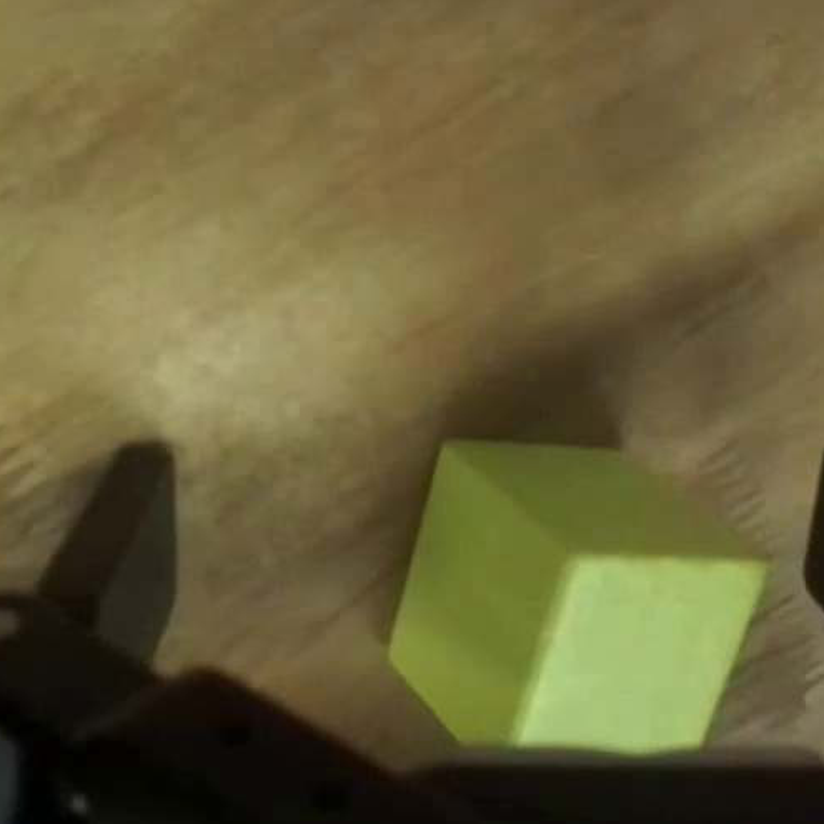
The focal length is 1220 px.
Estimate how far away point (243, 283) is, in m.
0.148
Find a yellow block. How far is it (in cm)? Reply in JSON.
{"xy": [596, 626], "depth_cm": 14.0}
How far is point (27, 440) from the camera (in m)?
0.149
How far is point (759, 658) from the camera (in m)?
0.193
